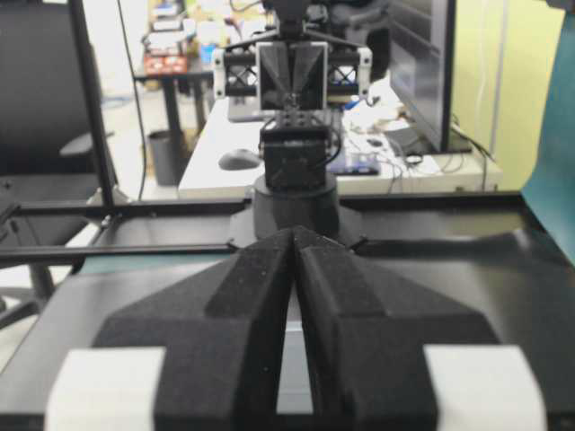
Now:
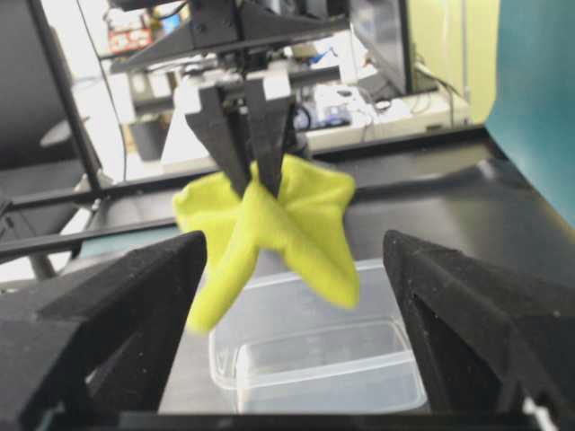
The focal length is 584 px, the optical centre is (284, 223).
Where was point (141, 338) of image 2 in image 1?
on the gripper
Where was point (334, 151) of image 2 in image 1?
[362, 198]
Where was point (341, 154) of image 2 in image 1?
[369, 203]
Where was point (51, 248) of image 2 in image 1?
[52, 259]
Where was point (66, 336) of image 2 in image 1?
on the gripper
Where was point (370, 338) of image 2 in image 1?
hidden
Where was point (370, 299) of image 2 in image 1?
hidden
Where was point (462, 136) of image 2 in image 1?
[497, 200]
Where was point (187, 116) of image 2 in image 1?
moved
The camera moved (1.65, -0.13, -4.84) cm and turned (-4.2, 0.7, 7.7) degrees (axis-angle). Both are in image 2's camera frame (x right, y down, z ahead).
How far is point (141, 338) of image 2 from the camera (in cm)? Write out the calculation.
Match in image 1: it moves with the camera, so can't triangulate
Depth ≈ 12.6 cm
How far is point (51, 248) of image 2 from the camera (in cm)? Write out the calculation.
Match in image 1: (52, 259)
Lens distortion: small
Corrected for the turn = (52, 259) rotated by (4.2, -0.7, -7.7) degrees = (49, 248)
Parallax in x = 49 - 51 = -2 px, too small to triangulate
Depth ≈ 86.4 cm
